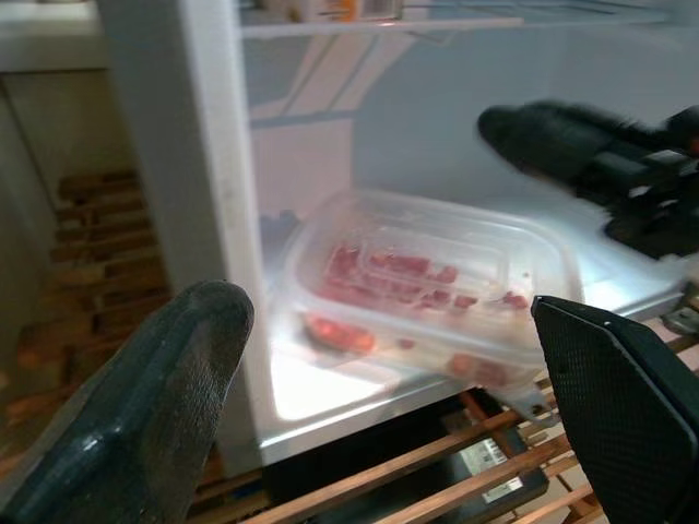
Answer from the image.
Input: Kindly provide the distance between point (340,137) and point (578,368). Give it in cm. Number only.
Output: 31.8
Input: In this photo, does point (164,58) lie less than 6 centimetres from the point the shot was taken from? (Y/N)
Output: N
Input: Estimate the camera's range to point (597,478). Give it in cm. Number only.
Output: 7.7
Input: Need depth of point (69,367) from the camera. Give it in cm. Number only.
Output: 30.1
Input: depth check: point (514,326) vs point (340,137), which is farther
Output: point (340,137)
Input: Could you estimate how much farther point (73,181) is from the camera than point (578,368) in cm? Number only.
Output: 41.9
